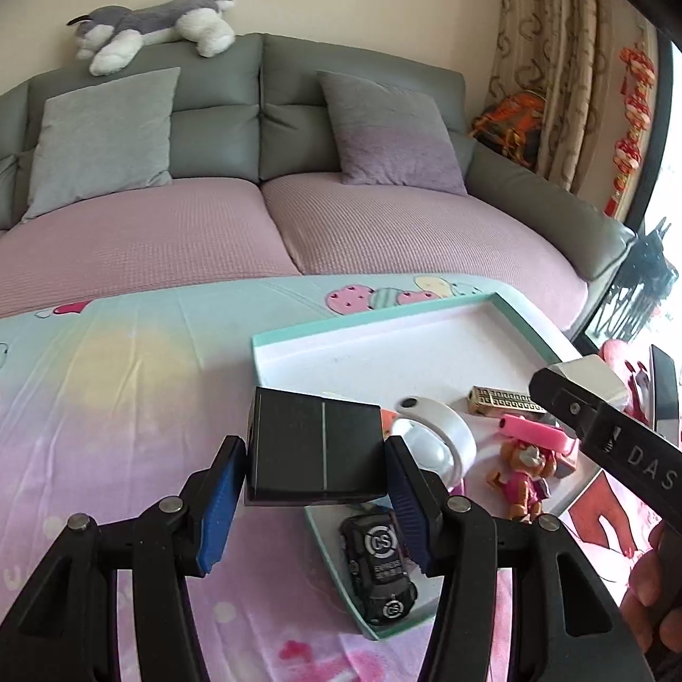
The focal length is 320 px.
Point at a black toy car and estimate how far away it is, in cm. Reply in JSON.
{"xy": [381, 567], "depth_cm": 14.5}
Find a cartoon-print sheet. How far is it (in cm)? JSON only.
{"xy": [76, 378], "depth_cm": 23.4}
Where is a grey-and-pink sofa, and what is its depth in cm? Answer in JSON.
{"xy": [208, 231], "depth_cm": 45.8}
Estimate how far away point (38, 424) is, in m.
0.196
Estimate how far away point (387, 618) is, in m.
0.133
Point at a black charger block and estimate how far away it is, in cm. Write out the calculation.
Pixel: (315, 451)
Endpoints: (315, 504), (319, 396)
Size in the image = √((319 − 315)² + (504 − 396)²) = 108 px
Actual size ≈ 3.9 cm
Distance = focal length × actual size / size in the image = 320 × 3.9 / 108 = 11.6 cm
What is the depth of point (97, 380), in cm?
23.7
